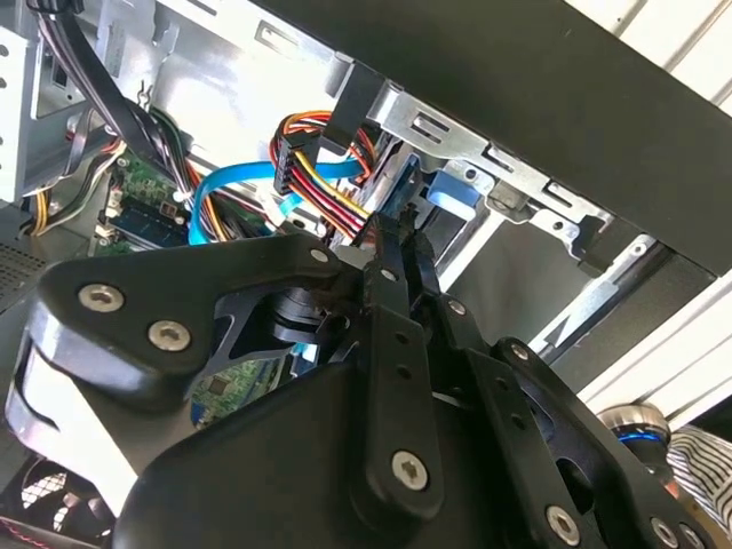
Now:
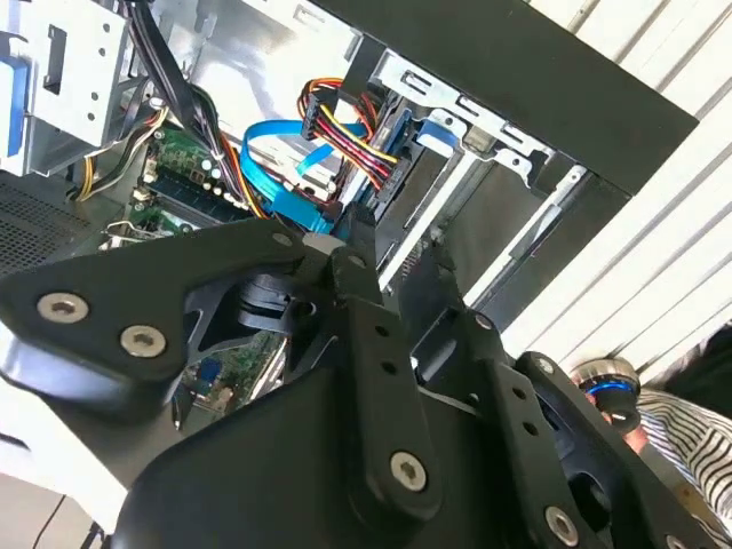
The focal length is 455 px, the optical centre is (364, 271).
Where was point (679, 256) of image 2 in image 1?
[722, 297]
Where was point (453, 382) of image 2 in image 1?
on the gripper
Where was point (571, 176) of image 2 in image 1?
[634, 248]
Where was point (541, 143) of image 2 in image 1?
[596, 207]
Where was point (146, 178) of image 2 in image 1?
[109, 213]
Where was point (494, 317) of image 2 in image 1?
hidden
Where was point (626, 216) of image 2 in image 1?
hidden
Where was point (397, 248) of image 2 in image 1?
hidden
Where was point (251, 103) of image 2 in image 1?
[229, 125]
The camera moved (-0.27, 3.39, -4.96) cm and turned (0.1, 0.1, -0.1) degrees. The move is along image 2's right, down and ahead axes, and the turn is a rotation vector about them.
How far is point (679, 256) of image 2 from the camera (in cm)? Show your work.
In image 1: (722, 297)
Lens distortion: small
Corrected for the turn = (722, 297) rotated by (-0.1, -0.1, 0.1) degrees = (721, 298)
Shift in x = 721 − 679 = 42 px
Pixels from centre = 721 − 364 = 357 px
Depth = (focal length × move right − pixels from centre × move ahead) ÷ shift = (455 × (-0.27) − 357 × (-4.96)) ÷ 42 = (-122.85 − (-1770.72)) ÷ 42 = 1647.87 ÷ 42 = 39.2 cm
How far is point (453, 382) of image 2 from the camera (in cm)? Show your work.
In image 1: it moves with the camera, so can't triangulate
Depth by eye ≈ 11.4 cm
